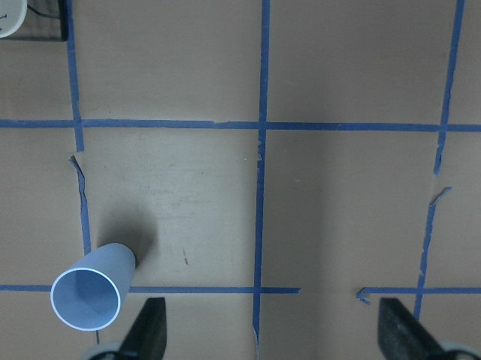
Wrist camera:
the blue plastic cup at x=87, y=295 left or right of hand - Left
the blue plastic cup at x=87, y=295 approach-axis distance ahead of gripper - 27cm
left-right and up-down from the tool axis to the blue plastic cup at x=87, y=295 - 21cm left; 12cm down
